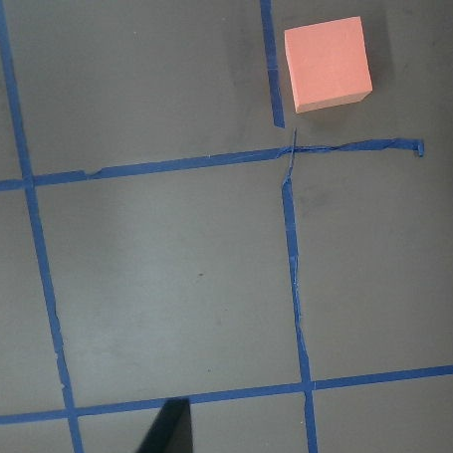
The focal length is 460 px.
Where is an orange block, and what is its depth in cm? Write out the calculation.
Pixel: (328, 65)
Opposite edges: (289, 71), (366, 58)
Size in pixels = √((366 - 289)² + (71 - 58)²) = 78 px
True size ≈ 6.2 cm
Depth = focal length × true size / size in pixels = 460 × 6.2 / 78 = 36.6 cm
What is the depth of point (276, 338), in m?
0.463
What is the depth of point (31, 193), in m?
0.435
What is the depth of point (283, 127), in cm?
43.2
